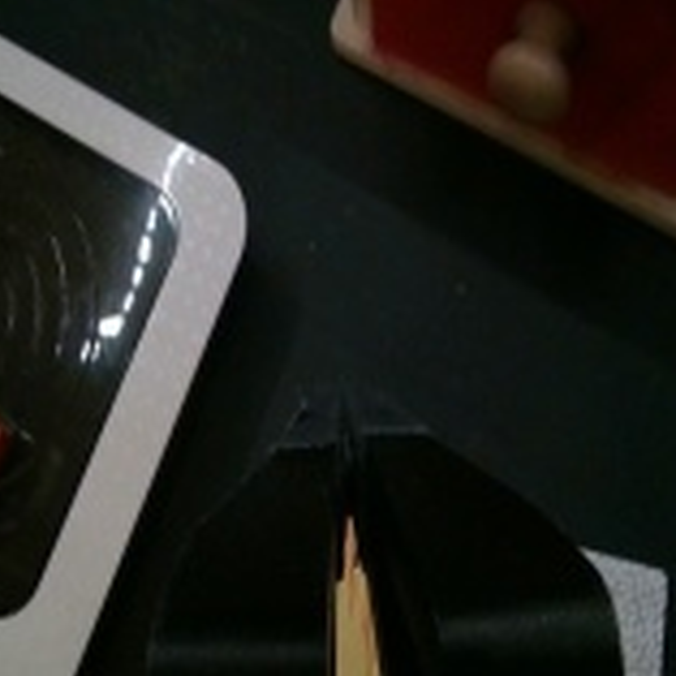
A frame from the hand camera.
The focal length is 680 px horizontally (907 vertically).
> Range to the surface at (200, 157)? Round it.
9 in.
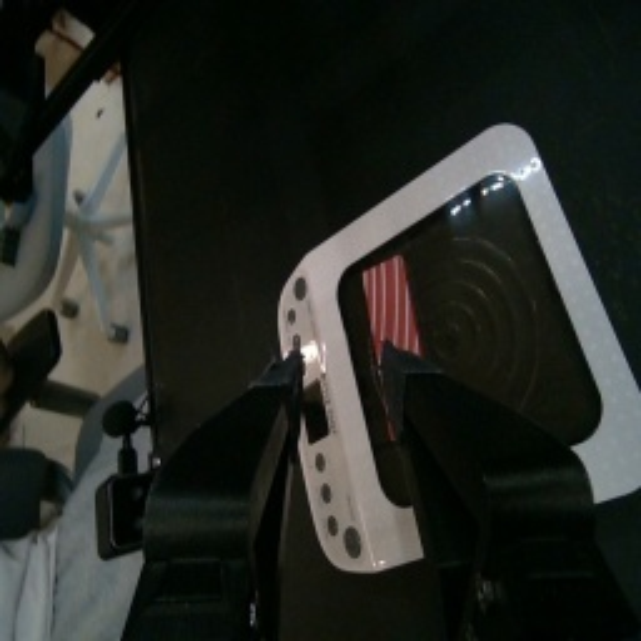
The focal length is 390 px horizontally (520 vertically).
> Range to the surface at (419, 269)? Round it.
9 in.
